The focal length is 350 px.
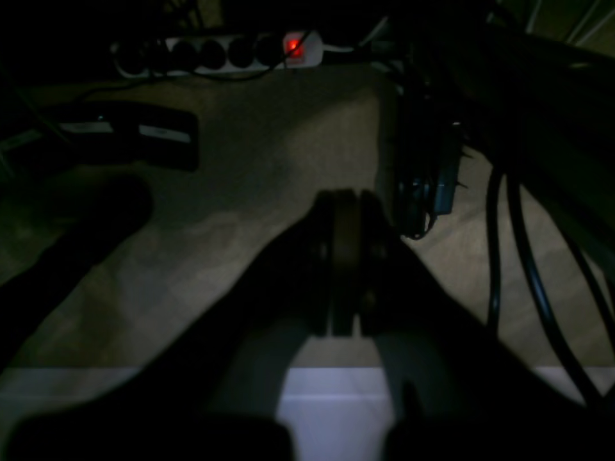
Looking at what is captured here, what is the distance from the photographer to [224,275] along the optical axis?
35.36 inches

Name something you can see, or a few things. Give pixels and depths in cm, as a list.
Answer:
- power strip [222, 54]: 52.3 cm

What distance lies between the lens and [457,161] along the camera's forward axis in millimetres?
626

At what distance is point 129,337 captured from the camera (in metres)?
1.071

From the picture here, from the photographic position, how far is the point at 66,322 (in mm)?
1064

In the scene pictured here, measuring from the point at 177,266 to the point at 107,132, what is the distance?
0.350 metres

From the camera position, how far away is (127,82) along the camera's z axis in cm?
66.2

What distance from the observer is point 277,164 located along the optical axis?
0.721 metres

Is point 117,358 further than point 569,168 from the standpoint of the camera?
Yes

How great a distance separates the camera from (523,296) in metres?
0.897

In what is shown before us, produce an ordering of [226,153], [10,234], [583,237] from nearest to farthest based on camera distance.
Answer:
[583,237]
[226,153]
[10,234]

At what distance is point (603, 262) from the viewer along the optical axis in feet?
0.450

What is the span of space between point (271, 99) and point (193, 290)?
0.541 metres

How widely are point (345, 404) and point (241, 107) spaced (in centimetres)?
92.4

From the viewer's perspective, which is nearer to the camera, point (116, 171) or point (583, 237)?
point (583, 237)

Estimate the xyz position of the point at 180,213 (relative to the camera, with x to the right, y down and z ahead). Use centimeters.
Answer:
(-28.4, -3.8, 81.4)

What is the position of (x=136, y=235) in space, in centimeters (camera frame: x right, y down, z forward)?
(-40.3, 1.3, 86.3)

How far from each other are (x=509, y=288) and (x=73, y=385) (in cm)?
131.8
